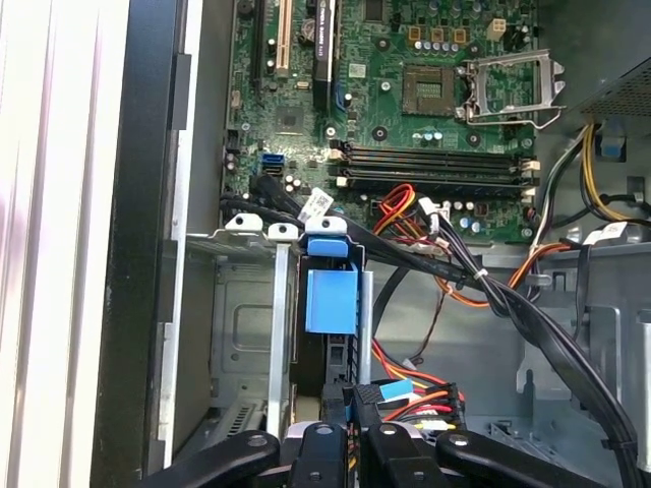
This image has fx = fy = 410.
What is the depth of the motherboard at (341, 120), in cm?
31.6
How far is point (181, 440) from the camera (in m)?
0.224
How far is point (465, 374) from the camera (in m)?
0.322
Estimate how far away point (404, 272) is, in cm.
27.9
